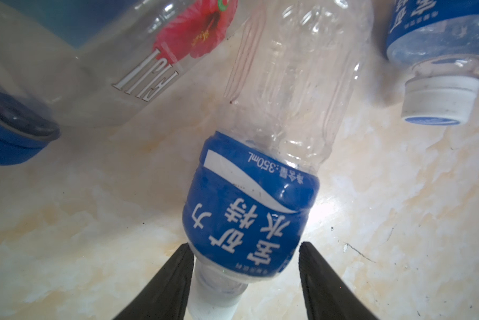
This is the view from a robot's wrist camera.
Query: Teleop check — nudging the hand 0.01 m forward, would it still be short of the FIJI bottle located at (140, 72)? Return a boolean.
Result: true
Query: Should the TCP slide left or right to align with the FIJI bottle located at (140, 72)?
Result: Should be left.
